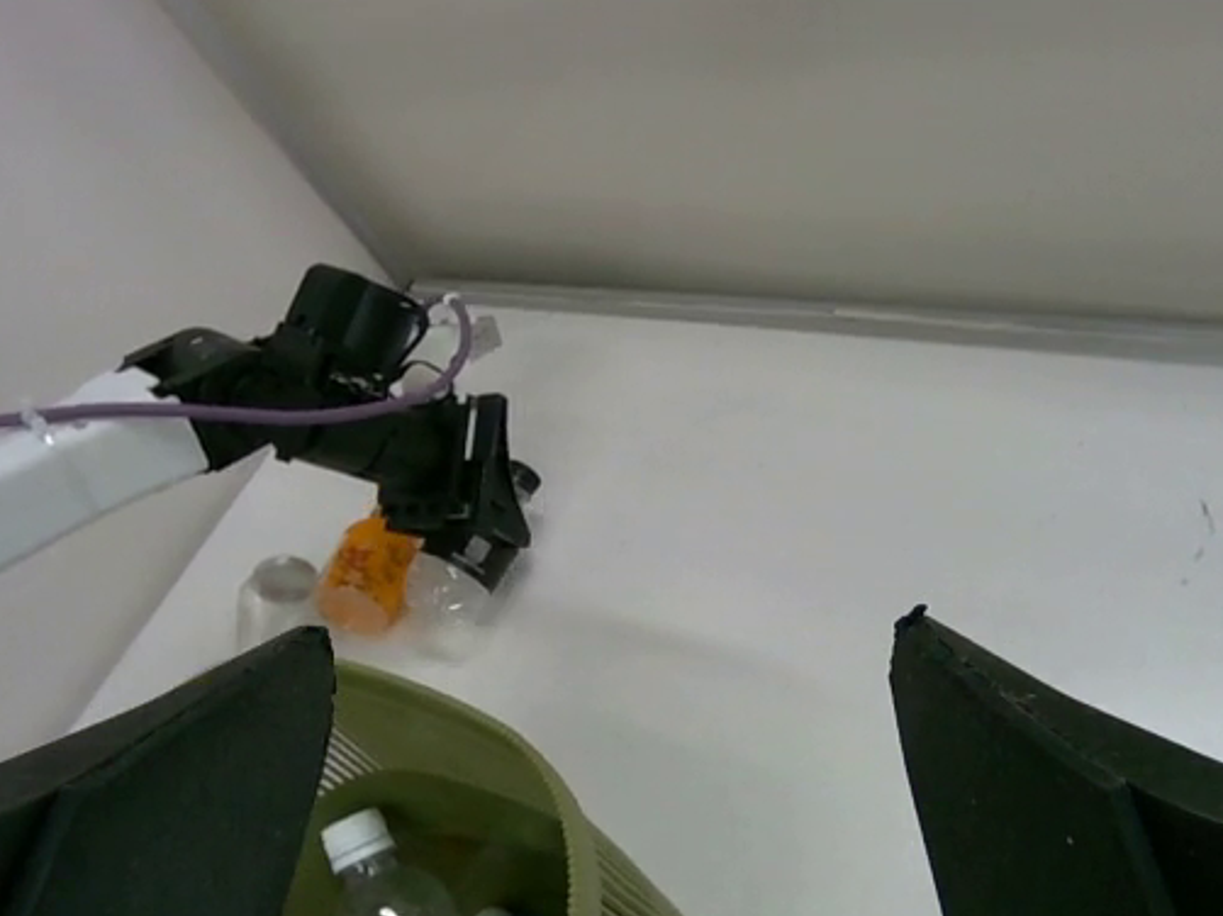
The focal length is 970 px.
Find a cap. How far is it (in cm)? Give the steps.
Position in the image: (356, 836)
Edges: (325, 852), (387, 824)
Size in the image = sqrt((387 - 325)^2 + (852 - 824)^2) = 68 px
Physical size: about 3.2 cm
Distance from the camera = focal length * physical size / size in the image = 970 * 3.2 / 68 = 45.6 cm
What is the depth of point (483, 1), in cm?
73.3
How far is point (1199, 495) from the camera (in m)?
0.595
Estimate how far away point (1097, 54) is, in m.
0.558
